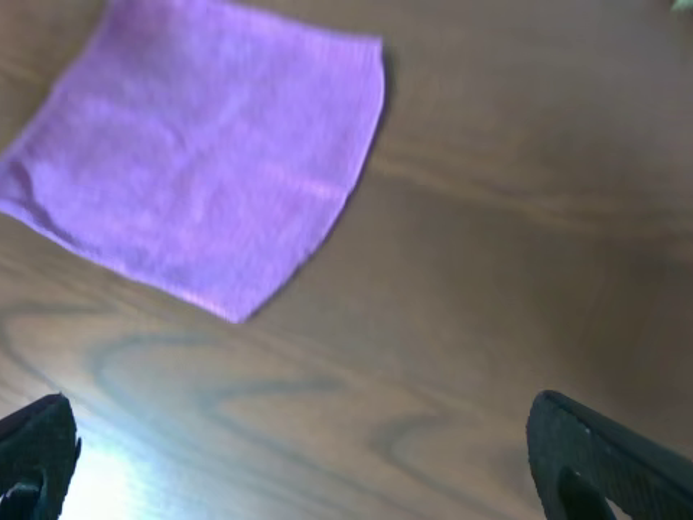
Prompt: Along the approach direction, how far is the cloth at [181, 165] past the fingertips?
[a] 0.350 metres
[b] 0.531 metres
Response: a

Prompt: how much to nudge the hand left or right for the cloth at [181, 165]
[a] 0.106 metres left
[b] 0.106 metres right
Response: a

